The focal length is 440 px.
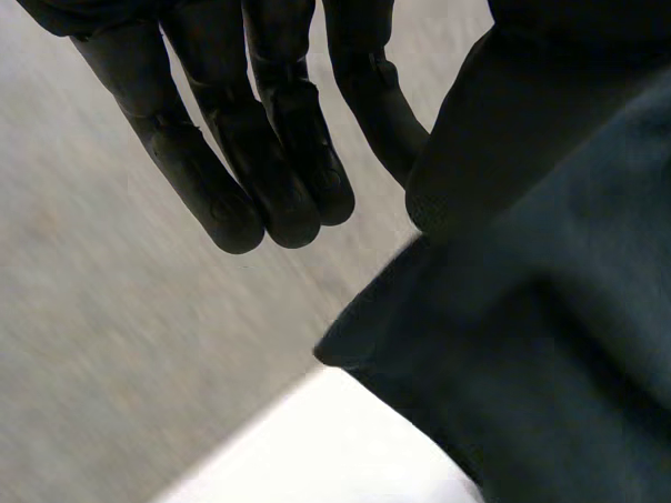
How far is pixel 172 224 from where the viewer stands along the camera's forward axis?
2.028 ft

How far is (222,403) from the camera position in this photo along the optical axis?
0.66 m

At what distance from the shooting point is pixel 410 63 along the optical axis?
0.75 metres

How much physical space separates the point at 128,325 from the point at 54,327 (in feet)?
0.29

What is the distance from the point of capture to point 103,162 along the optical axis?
1.902 feet

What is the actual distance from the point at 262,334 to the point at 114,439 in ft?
0.81

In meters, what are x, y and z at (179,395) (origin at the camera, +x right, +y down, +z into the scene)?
(-0.227, 0.211, 0.636)

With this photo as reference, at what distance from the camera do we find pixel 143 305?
612 mm

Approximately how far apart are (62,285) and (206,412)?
26.8 centimetres

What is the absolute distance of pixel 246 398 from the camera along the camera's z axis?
0.68 metres

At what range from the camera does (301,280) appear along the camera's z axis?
699 mm

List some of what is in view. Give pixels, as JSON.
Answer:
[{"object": "garment", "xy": [562, 314]}]

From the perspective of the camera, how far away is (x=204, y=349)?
2.116 feet

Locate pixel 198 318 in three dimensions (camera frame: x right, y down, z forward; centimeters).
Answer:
(-20.0, 9.7, 63.9)

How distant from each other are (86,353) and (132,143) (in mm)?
291
